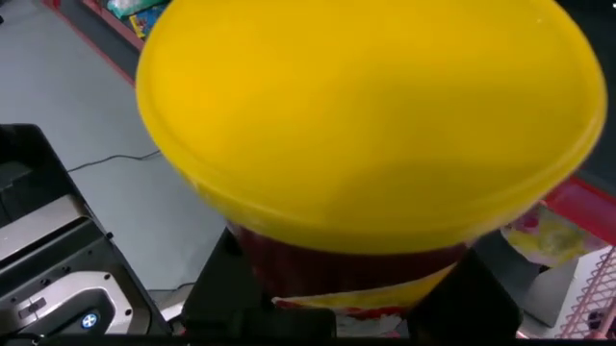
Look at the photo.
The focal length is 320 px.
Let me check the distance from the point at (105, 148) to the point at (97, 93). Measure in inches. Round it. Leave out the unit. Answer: 14
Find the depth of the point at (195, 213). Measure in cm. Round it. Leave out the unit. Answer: 130
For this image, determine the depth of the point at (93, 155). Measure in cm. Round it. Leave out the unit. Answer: 145
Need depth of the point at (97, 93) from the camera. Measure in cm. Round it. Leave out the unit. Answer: 162
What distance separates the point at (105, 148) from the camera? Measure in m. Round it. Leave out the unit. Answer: 1.47
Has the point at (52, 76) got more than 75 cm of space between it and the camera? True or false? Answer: true
